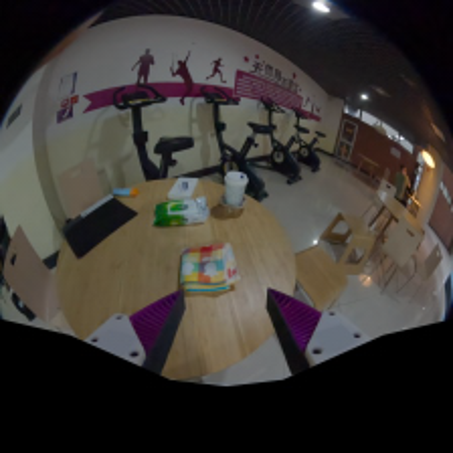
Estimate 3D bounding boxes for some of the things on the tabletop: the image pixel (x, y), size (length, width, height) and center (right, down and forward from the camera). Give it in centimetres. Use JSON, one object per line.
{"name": "colorful checkered cloth", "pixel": [205, 269], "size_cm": [15.0, 13.0, 5.7], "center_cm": [-4.8, 11.6, 47.5]}

